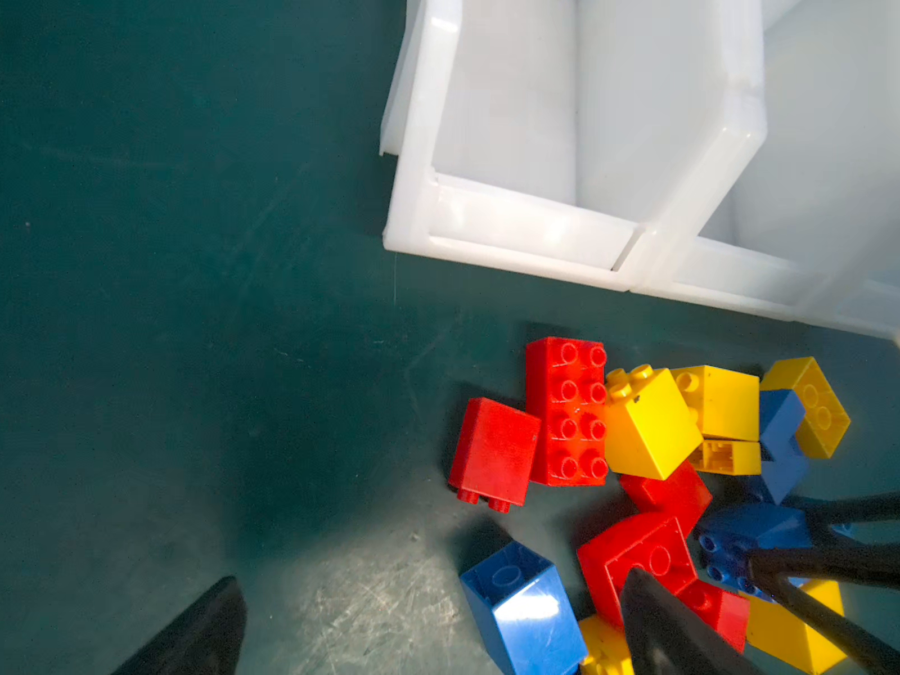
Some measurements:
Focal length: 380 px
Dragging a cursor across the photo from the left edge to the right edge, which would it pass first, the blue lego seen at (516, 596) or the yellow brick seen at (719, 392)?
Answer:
the blue lego
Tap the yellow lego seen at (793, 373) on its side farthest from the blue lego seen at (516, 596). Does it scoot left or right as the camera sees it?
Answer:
left
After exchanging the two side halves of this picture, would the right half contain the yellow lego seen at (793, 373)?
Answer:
no
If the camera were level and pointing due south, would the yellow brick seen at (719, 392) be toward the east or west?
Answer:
west
